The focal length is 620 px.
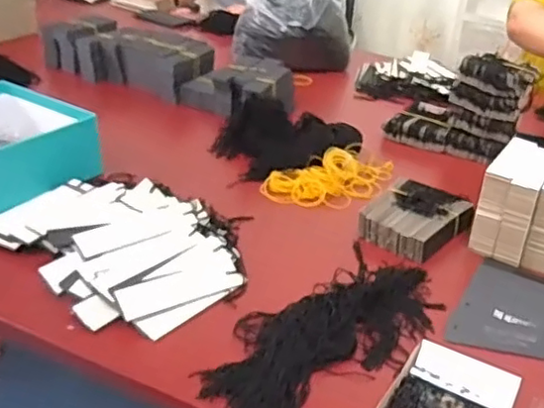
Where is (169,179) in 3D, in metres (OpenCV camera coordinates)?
(-0.172, -0.040, 1.142)

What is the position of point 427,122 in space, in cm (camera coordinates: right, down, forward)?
(26.2, -13.5, 101.4)

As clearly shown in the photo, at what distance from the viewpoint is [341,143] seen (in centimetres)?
94.2

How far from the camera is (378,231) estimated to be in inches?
29.25

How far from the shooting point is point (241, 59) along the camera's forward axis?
51.34 inches

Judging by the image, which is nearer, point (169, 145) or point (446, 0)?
point (169, 145)

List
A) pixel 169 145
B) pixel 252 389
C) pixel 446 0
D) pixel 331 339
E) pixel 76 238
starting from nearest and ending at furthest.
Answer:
pixel 252 389 → pixel 331 339 → pixel 76 238 → pixel 169 145 → pixel 446 0

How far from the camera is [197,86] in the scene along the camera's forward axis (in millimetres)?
1099

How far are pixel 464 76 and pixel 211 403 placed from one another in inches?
25.55

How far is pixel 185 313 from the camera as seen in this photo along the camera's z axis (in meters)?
0.629

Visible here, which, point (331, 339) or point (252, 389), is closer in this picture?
point (252, 389)

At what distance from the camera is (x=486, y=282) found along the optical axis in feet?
2.187

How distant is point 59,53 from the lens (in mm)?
1204

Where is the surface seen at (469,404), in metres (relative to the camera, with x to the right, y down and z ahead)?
(0.175, 0.177, 0.521)

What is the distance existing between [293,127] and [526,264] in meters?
0.389

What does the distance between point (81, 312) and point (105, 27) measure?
75.6 cm

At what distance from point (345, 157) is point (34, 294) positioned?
447mm

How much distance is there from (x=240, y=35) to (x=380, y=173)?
53.4 centimetres

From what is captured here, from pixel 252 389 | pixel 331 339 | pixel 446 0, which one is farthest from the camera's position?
pixel 446 0

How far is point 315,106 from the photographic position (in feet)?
3.955

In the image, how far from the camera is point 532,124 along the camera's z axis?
3.677ft

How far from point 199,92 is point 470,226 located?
0.532m

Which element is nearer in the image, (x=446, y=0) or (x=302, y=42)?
(x=302, y=42)
